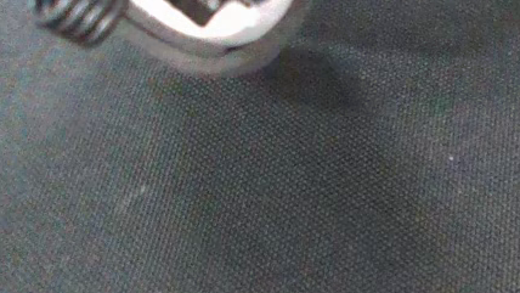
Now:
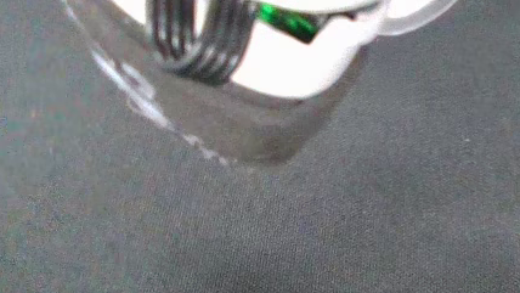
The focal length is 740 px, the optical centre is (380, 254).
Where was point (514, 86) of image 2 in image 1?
out of view
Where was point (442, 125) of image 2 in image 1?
out of view
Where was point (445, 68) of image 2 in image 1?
out of view
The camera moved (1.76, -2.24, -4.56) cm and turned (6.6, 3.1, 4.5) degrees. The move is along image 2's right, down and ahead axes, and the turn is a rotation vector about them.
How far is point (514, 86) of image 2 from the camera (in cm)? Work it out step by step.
In image 1: out of view, so can't triangulate
Depth: about 21.2 cm
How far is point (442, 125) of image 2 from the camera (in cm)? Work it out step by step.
In image 1: out of view, so can't triangulate
Depth: about 20.4 cm
